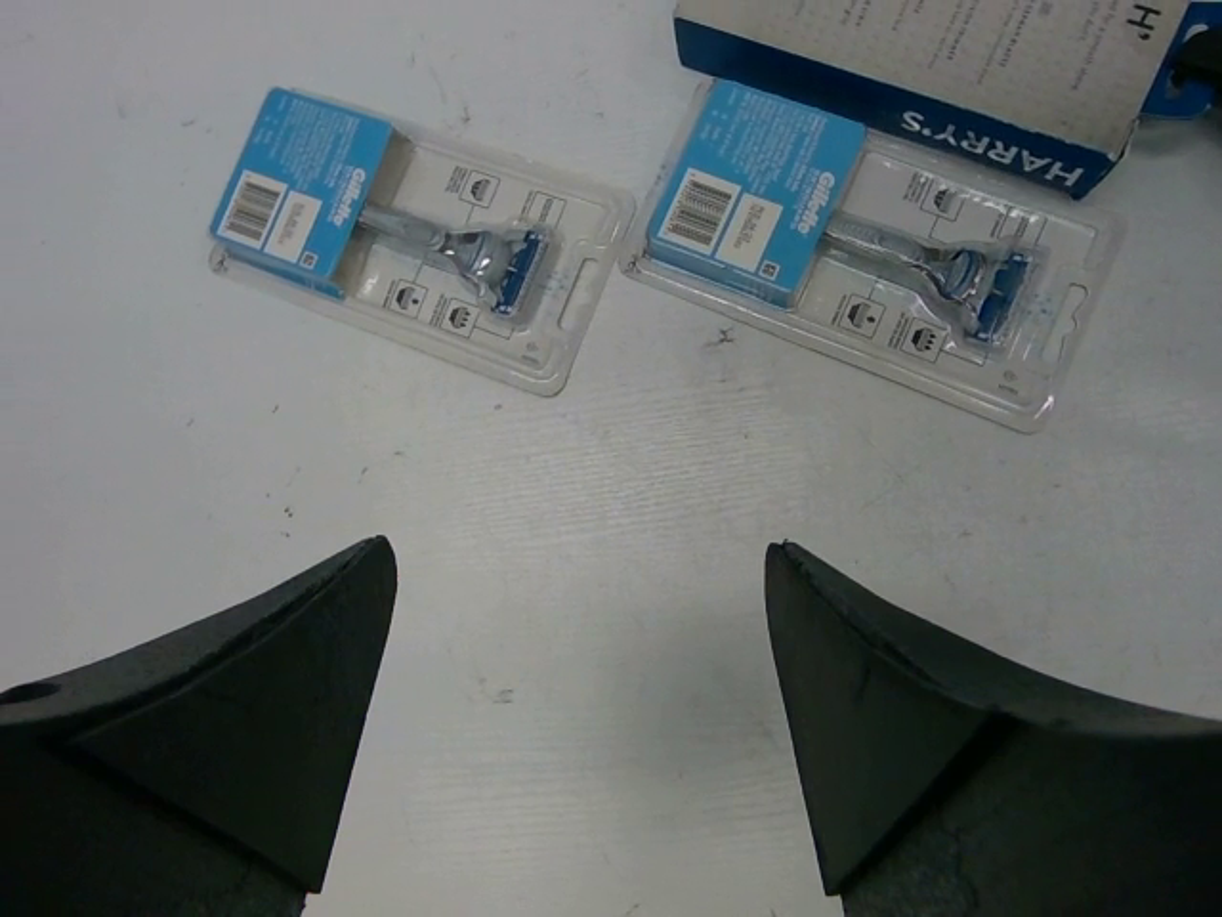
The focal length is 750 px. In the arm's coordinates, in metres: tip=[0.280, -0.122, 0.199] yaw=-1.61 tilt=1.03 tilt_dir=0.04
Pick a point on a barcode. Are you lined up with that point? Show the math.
Barcode: pixel (697, 214)
Where the gripper would land if lowered vertically: (656, 564)
Gap right in the image ≈ 0.020 m
Gap up in the image ≈ 0.149 m
Image right, in the arm's axes = (cos(yaw), sin(yaw)) = (cos(-1.61), sin(-1.61)) = (-0.039, -0.999)
Image up, in the arm's axes = (-sin(yaw), cos(yaw)) = (0.999, -0.039)
Move = gap right × image right + gap up × image up = 0.020 × (-0.039, -0.999) + 0.149 × (0.999, -0.039) = (0.148, -0.026) m
New position = tip + move = (0.280, -0.122) + (0.148, -0.026) = (0.428, -0.148) m
Distance to move = √(0.148² + (-0.026)²) = 0.150 m
Lined up (within 0.02 m)? 0.150 ≥ 0.02, so no
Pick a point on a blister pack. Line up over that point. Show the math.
Blister pack: pixel (468, 253)
Where the gripper would land if lowered vertically: (656, 564)
Gap right in the image ≈ -0.085 m
Gap up in the image ≈ 0.140 m
Image right, in the arm's axes = (cos(yaw), sin(yaw)) = (cos(-1.61), sin(-1.61)) = (-0.039, -0.999)
Image up, in the arm's axes = (-sin(yaw), cos(yaw)) = (0.999, -0.039)
Move = gap right × image right + gap up × image up = -0.085 × (-0.039, -0.999) + 0.140 × (0.999, -0.039) = (0.143, 0.079) m
New position = tip + move = (0.280, -0.122) + (0.143, 0.079) = (0.423, -0.043) m
Distance to move = √(0.143² + 0.079²) = 0.163 m
Lined up before the move (within 0.02 m)? 0.163 ≥ 0.02, so no
